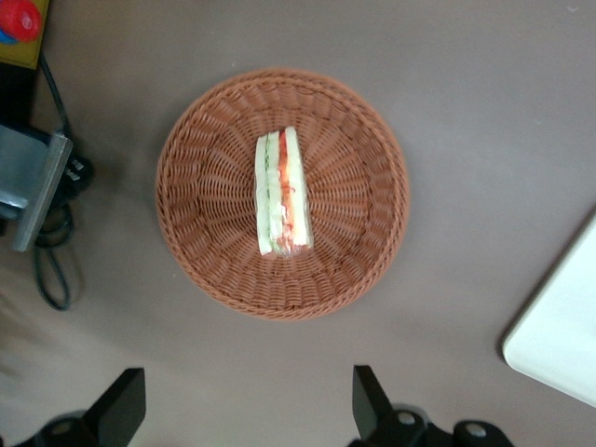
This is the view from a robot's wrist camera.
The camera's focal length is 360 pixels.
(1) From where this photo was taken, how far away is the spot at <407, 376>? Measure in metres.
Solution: Its depth is about 0.528 m.
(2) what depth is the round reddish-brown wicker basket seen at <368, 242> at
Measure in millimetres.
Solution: Around 453 mm.
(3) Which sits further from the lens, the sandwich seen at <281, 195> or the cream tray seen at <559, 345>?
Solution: the cream tray
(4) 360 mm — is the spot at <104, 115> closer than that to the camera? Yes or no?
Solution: no
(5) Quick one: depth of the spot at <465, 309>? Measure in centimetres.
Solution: Approximately 49.5 cm.
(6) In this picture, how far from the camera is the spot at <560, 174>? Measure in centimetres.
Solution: It's 44.2 cm away.
